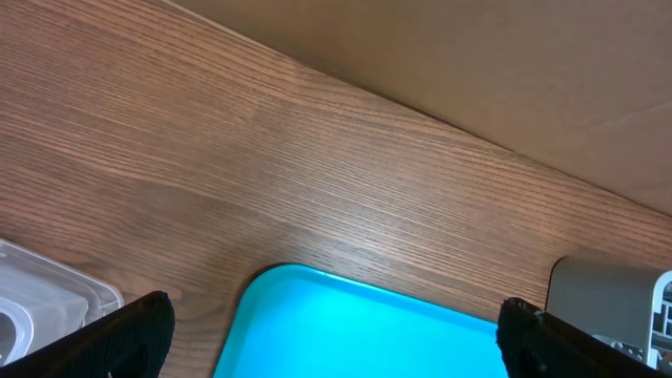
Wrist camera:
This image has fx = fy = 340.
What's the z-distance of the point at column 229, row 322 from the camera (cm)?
31.2 centimeters

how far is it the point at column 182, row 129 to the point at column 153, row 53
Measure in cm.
8.4 centimeters

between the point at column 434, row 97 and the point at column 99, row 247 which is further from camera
The point at column 434, row 97

